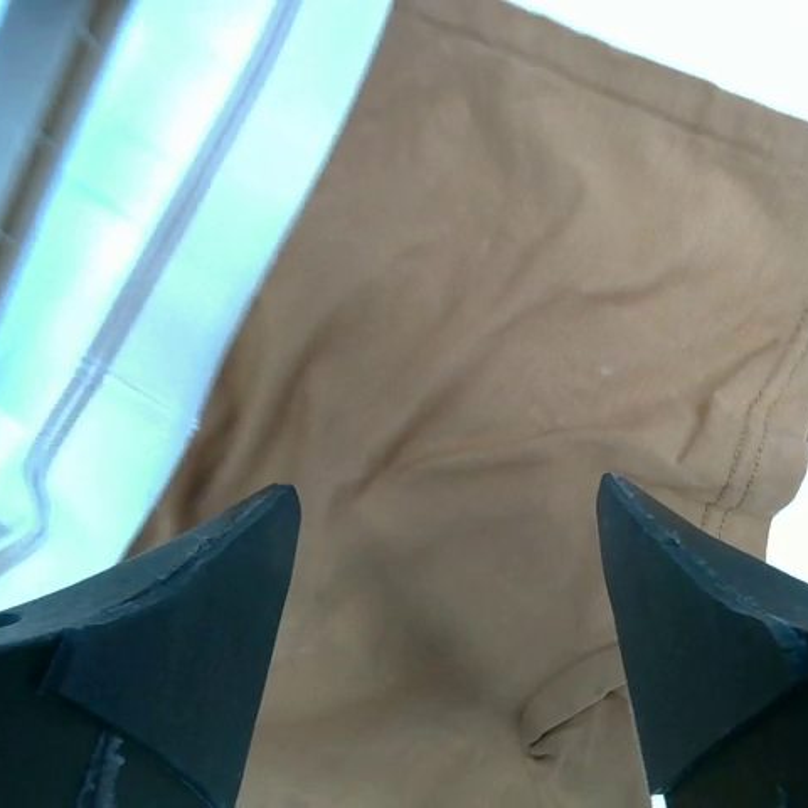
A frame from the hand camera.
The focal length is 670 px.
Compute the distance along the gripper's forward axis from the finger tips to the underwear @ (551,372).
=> 52 mm
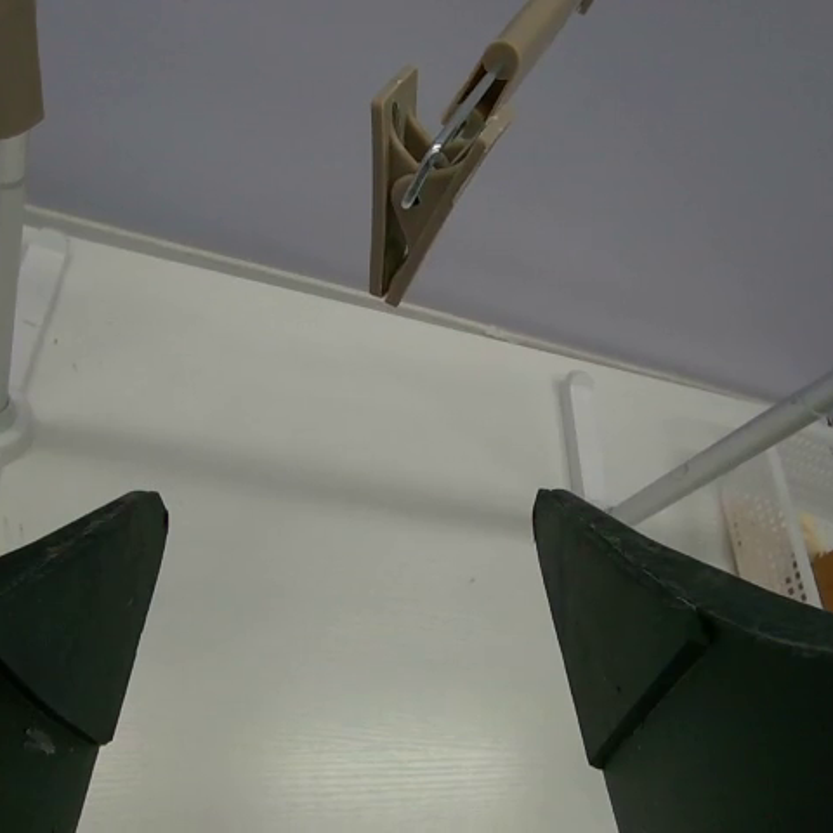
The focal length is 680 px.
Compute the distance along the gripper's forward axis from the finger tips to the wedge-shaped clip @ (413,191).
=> 82 mm
